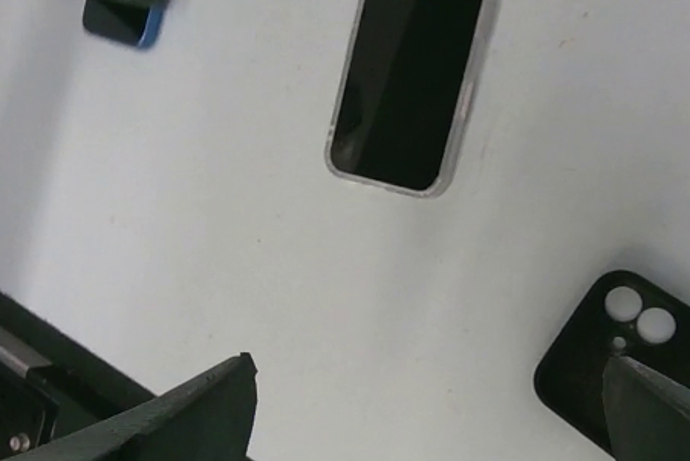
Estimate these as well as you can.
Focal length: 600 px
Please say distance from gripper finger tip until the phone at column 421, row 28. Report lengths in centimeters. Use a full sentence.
The straight-line distance between the gripper tips and the phone at column 421, row 28 is 22.4 cm.
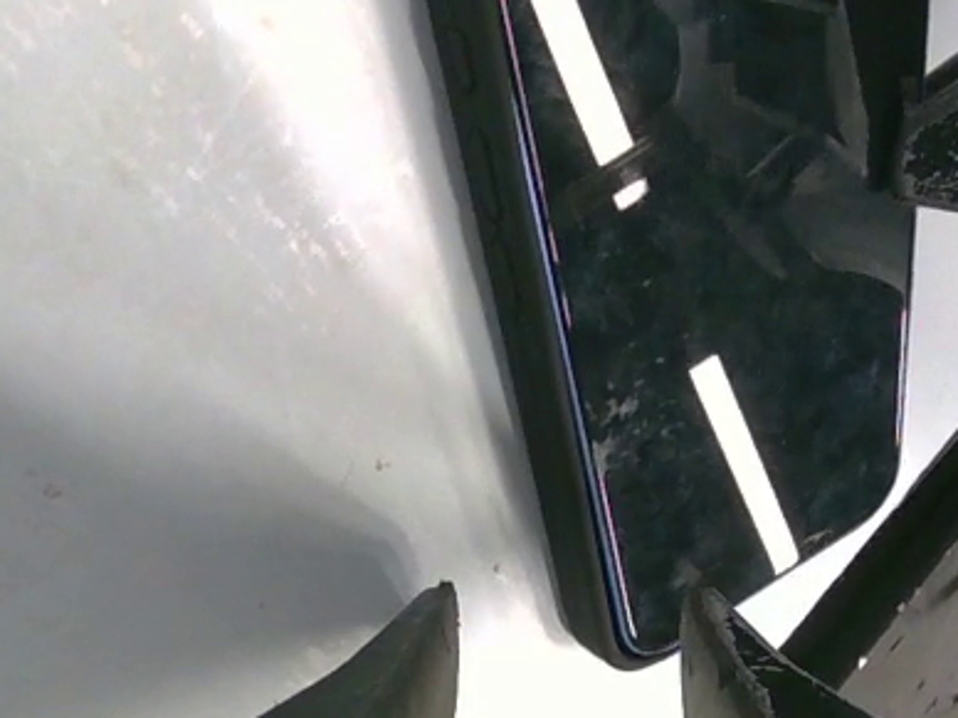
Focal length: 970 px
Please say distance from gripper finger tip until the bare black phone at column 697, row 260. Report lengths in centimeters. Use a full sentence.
The straight-line distance between the gripper tips and the bare black phone at column 697, row 260 is 5.7 cm.
